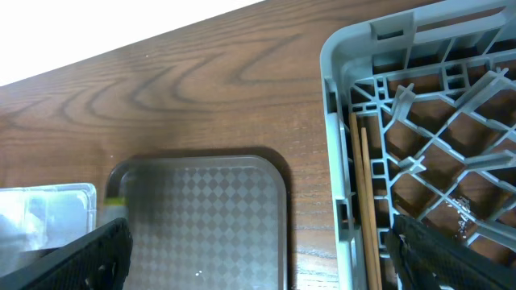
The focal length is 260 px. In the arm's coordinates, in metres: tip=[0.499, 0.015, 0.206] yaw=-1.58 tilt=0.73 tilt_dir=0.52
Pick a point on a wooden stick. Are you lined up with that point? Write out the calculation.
Wooden stick: pixel (368, 177)
Going straight down, the gripper lands at: (336, 208)
Offset right in the picture ≈ 0.036 m
Offset up in the picture ≈ 0.031 m
Picture right, in the arm's axes = (cos(yaw), sin(yaw)) = (cos(-1.58), sin(-1.58)) = (-0.009, -1.000)
Picture up, in the arm's axes = (-sin(yaw), cos(yaw)) = (1.000, -0.009)
Move = offset right × picture right + offset up × picture up = 0.036 × (-0.009, -1.000) + 0.031 × (1.000, -0.009) = (0.031, -0.036) m
New position = tip + move = (0.499, 0.015) + (0.031, -0.036) = (0.530, -0.021) m
Distance to move = √(0.031² + (-0.036)²) = 0.048 m
Lined up (within 0.02 m)? 0.048 ≥ 0.02, so no
